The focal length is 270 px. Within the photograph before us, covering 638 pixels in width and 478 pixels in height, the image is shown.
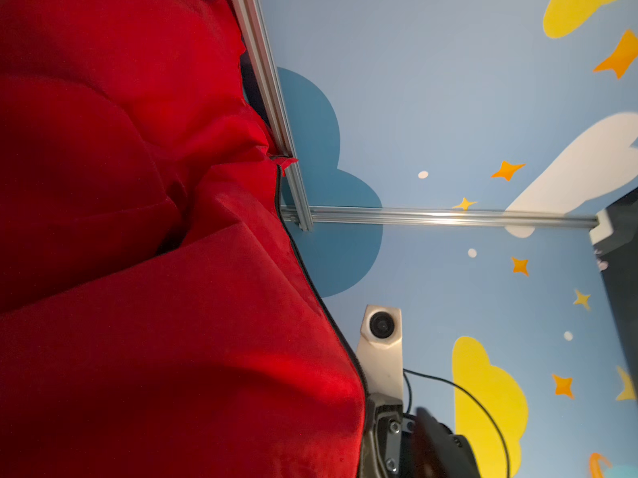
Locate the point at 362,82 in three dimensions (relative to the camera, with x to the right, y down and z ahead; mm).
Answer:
(80, -259, 506)

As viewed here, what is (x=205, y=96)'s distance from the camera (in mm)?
321

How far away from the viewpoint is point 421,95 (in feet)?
1.687

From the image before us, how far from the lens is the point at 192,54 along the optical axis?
0.895ft

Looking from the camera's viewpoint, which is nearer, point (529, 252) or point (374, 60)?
point (374, 60)

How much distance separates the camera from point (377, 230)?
0.823m

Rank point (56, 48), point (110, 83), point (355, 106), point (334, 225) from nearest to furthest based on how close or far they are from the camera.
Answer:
point (56, 48) → point (110, 83) → point (355, 106) → point (334, 225)

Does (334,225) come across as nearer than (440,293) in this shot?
No

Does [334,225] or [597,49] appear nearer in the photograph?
[597,49]

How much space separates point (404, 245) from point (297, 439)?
74.3cm

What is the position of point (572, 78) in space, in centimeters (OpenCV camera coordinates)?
(42.3, -24.9, 45.2)

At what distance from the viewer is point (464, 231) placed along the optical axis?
78.9cm

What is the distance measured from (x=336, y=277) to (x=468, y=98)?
1.617 feet

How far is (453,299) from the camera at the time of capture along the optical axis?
71.1 centimetres

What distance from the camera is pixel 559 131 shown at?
53.6 centimetres

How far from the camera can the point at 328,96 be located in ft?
1.768

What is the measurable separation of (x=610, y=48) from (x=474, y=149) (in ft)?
0.753

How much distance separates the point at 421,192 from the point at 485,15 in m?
0.394

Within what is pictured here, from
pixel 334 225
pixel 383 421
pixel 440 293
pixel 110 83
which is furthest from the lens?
pixel 334 225

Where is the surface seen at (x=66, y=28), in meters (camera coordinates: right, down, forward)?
(-0.142, -0.111, 0.174)

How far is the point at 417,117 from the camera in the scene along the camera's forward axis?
0.554 metres

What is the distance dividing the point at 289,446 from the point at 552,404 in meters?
0.802

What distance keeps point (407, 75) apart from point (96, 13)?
0.436m
